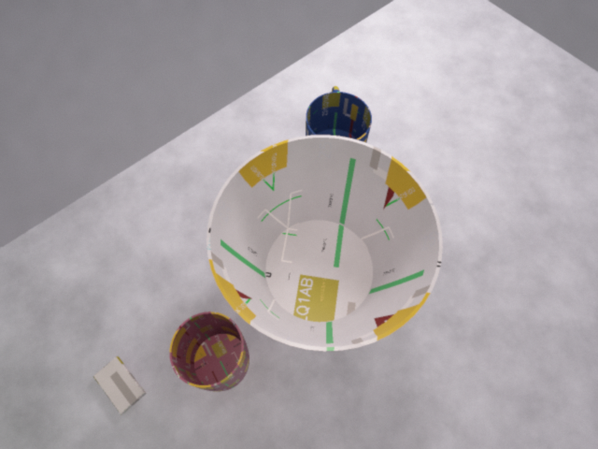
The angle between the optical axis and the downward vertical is 26°.
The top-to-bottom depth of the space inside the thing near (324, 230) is 0.12m.
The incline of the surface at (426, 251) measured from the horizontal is 70°.
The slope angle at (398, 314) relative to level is 71°.
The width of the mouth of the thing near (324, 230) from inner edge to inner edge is 0.24m.
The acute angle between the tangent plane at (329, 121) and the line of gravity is 1°.
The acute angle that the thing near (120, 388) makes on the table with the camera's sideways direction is 46°.
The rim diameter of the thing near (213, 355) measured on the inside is 0.07m.
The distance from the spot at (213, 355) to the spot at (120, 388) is 0.11m.
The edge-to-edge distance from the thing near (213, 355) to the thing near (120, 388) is 0.06m.
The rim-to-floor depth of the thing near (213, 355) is 0.09m.
